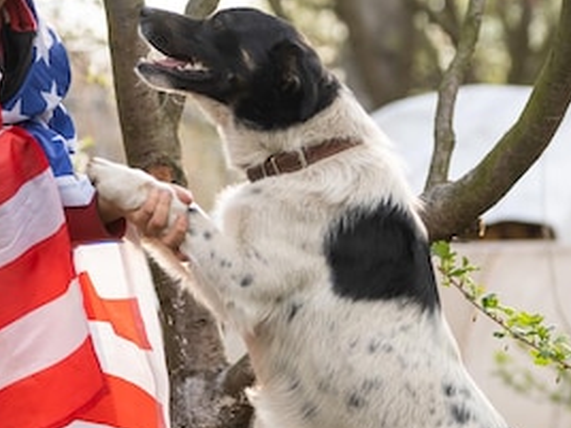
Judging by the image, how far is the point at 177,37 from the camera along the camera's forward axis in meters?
3.18

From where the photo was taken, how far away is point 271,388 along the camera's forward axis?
3.05 metres

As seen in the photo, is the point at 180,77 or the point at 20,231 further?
the point at 180,77

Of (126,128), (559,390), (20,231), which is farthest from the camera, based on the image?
(559,390)

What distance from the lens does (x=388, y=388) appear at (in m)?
2.92

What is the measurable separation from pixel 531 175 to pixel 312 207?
6.56 m

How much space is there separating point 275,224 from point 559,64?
0.63m

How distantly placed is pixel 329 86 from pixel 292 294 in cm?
48

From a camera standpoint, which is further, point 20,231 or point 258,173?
point 258,173

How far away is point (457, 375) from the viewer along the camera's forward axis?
2.97m

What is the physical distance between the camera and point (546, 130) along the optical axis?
3012 mm

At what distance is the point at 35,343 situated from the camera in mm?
2643

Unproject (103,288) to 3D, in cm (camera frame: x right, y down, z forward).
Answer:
(-37, 15, 308)

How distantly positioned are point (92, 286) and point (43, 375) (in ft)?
1.47

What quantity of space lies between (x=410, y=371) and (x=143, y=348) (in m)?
0.56

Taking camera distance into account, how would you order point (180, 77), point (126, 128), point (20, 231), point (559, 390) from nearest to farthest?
point (20, 231) → point (180, 77) → point (126, 128) → point (559, 390)

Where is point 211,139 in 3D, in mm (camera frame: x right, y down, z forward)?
(-416, -422, 8508)

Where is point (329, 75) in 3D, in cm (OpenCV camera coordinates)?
(9, -29, 319)

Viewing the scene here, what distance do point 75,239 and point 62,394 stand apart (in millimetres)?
313

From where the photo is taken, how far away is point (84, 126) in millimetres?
8182

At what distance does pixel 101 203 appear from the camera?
9.24 ft

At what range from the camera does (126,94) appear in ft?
11.9
